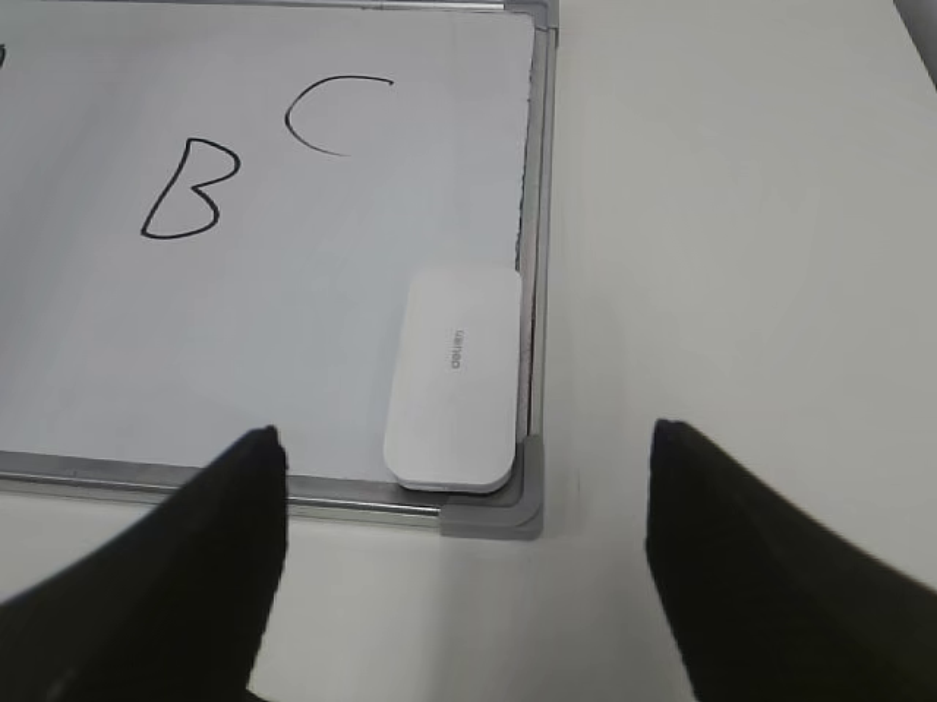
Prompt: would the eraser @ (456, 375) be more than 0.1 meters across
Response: No

